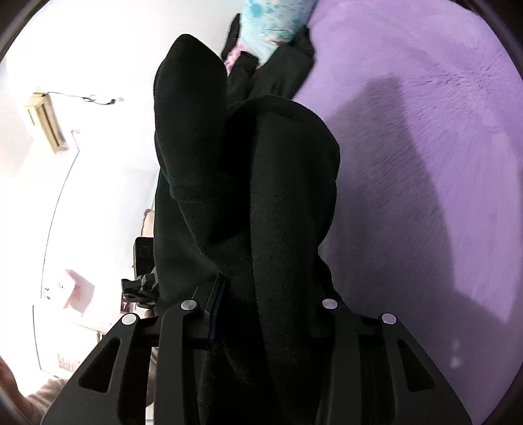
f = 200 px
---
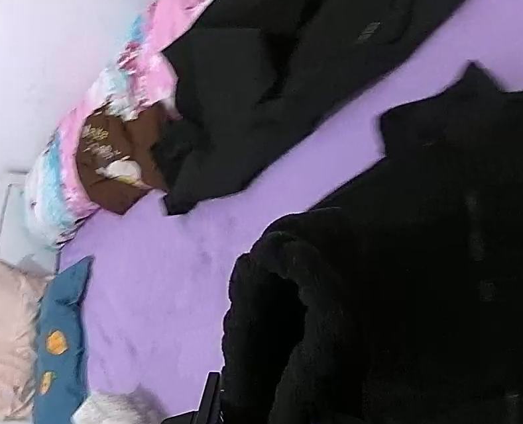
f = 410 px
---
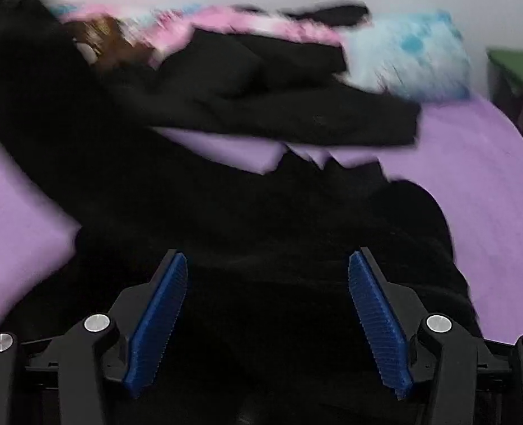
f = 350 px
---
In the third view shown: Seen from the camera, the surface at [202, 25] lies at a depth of 96 centimeters.
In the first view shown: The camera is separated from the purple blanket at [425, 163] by 10 centimeters.
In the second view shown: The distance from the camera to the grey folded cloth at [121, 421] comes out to 70 centimeters.
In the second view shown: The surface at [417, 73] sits 53 centimeters from the camera.
